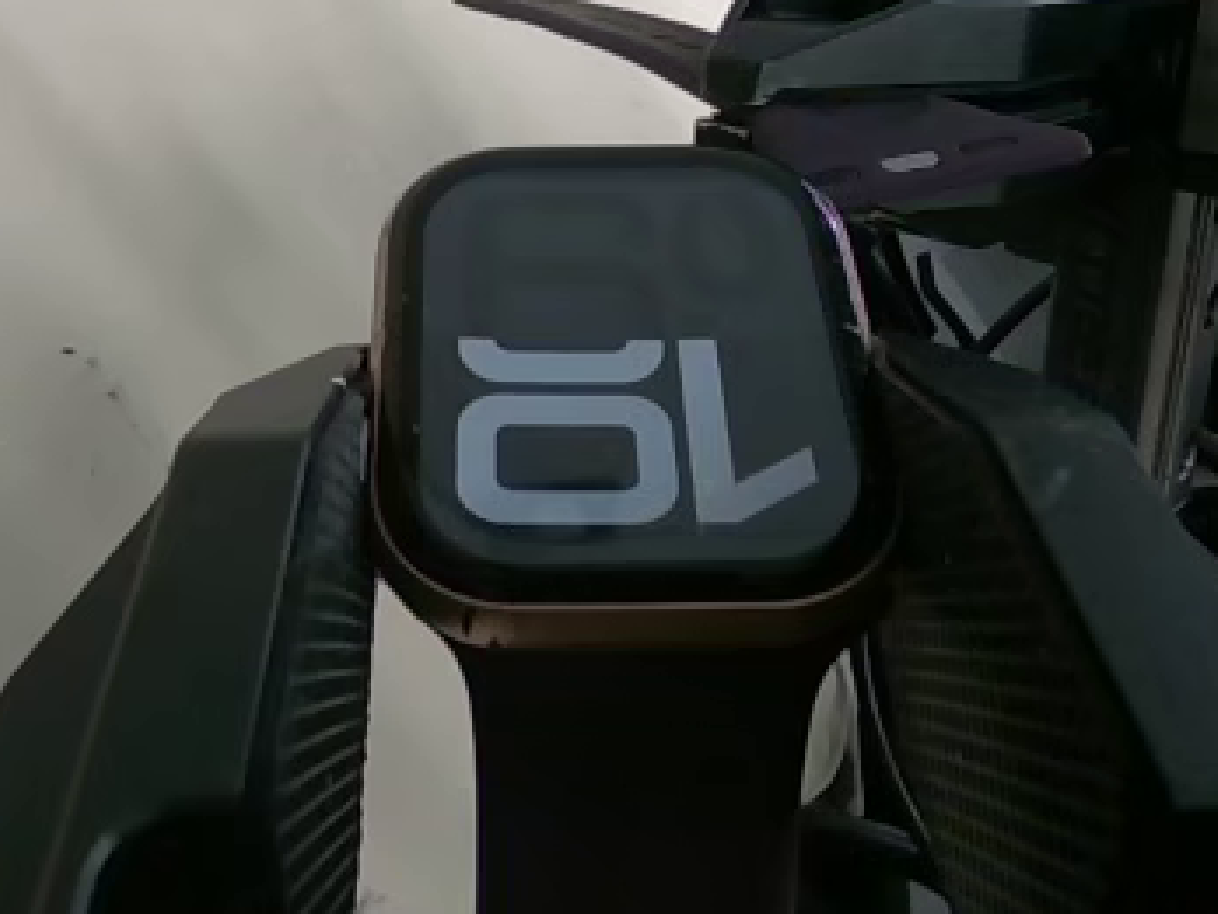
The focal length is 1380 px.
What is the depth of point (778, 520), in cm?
8.6
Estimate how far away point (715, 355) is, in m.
0.095
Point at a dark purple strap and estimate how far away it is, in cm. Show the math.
Location: (635, 779)
Edge pixels: (481, 873), (792, 873)
Span in pixels = 792 − 481 = 311 px
Real span ≈ 2.1 cm
Distance = focal length × real span ÷ span in pixels = 1380 × 2.1 ÷ 311 = 9.3 cm
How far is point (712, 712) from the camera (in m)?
0.089
